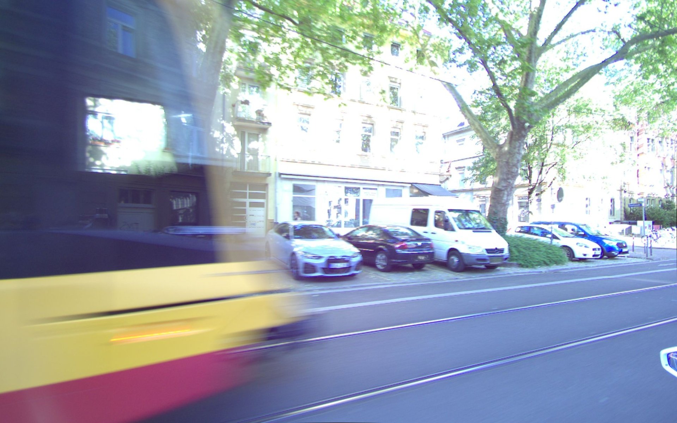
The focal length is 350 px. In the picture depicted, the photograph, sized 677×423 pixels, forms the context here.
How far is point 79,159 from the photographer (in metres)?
1.68

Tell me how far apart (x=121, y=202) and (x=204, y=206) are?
40 cm

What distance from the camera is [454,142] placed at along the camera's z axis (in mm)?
44131

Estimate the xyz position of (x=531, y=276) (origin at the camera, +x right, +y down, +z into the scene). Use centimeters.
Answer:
(539, 170, 981)

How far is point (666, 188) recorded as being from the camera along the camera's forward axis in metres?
44.3

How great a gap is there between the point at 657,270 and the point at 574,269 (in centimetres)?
211

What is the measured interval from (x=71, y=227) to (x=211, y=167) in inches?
28.5

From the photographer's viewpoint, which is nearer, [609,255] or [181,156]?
[181,156]

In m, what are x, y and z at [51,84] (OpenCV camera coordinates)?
(-1.35, -0.58, 1.62)

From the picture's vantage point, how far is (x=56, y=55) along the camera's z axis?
164 centimetres

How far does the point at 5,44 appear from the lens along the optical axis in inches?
62.7

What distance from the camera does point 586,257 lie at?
1515 centimetres

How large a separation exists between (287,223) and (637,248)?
2570cm

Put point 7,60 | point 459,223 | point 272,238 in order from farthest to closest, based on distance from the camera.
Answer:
point 459,223 → point 272,238 → point 7,60

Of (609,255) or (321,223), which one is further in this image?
(609,255)

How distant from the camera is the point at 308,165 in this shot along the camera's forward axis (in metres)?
2.54

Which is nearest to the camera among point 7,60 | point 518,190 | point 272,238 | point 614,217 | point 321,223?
point 7,60

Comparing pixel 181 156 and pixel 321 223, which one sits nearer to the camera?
pixel 181 156

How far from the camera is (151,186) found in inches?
82.2

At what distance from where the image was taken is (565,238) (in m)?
15.0

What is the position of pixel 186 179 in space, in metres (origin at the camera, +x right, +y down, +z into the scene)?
(-0.89, -0.19, 1.99)

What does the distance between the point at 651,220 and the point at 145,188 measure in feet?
164

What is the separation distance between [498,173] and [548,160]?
19.1m
